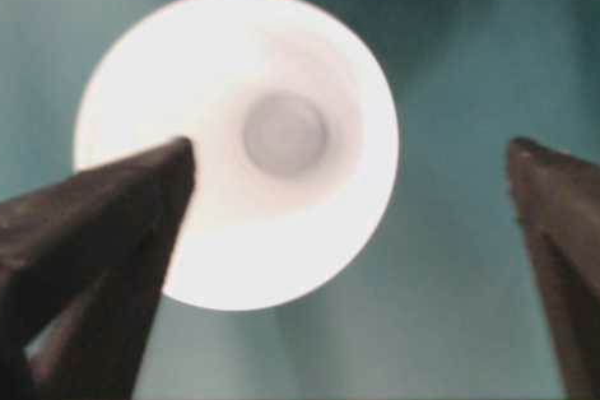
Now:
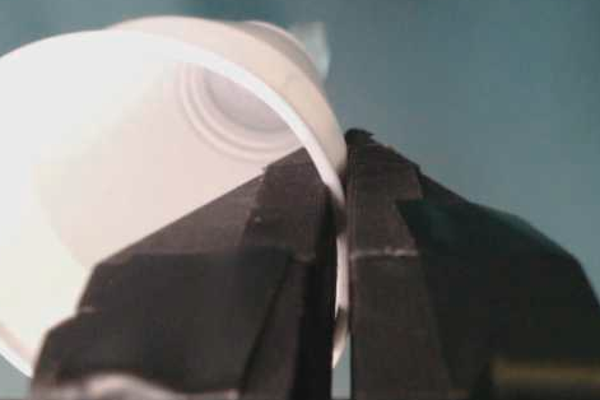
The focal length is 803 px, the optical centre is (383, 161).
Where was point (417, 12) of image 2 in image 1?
[413, 62]
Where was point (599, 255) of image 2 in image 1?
out of view
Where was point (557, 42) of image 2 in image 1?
[558, 95]
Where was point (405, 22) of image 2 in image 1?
[401, 72]
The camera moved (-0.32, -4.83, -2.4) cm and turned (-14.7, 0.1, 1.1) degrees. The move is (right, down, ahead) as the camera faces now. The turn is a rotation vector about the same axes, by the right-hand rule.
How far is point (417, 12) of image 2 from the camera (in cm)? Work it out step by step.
Match in image 1: (413, 62)
Lens distortion: small
Without the rotation = (413, 62) rotated by (14.7, -0.1, -1.1) degrees = (409, -160)
Shift in y = -160 − 12 = -172 px
Pixels from centre = -160 − 161 = -321 px
Depth = (focal length × move down − pixels from centre × move ahead) / shift = (803 × (-4.83) − (-321) × (-2.4)) / (-172) = (-3878.49 − 770.4) / (-172) = -4648.89 / (-172) = 27.0 cm
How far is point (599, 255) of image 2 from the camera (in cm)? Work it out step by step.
Match in image 1: out of view, so can't triangulate
Depth ≈ 29.9 cm
